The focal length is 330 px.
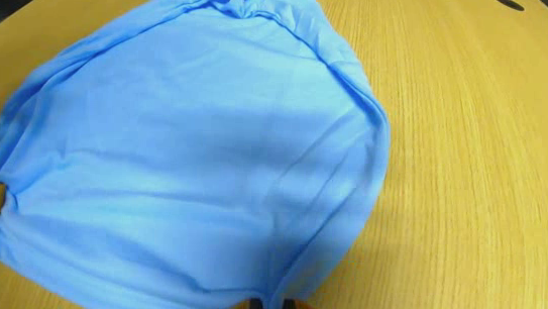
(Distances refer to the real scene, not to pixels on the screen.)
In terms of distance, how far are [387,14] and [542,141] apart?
219 mm

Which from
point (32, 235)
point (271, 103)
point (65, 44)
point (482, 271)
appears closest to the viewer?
point (482, 271)

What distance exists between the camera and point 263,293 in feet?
0.454

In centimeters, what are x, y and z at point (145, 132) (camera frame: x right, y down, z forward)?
(-8.6, -1.7, 20.7)

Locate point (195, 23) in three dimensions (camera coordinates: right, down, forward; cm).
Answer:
(-8.0, -15.3, 30.3)

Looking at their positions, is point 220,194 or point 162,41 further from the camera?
point 162,41

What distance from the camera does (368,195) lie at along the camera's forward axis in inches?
6.56

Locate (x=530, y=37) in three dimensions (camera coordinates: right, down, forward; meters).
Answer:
(0.331, -0.174, 0.294)

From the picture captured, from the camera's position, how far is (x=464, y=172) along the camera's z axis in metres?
0.173

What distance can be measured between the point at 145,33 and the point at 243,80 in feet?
0.486

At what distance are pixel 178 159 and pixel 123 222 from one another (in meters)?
0.055

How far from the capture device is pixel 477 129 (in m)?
0.195

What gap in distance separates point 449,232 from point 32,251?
0.242 m

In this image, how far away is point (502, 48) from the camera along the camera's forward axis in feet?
0.882

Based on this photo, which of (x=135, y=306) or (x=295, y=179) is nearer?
(x=135, y=306)

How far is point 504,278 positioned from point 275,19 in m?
0.308

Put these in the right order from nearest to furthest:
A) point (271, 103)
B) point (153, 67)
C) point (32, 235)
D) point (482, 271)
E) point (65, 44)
1. point (482, 271)
2. point (32, 235)
3. point (271, 103)
4. point (153, 67)
5. point (65, 44)

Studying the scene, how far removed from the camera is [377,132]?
0.195 metres

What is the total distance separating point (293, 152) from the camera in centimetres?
19.0

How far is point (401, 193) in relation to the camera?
16.8 centimetres

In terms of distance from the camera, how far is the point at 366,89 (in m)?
0.220

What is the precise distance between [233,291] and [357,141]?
120 mm

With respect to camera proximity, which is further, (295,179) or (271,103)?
(271,103)
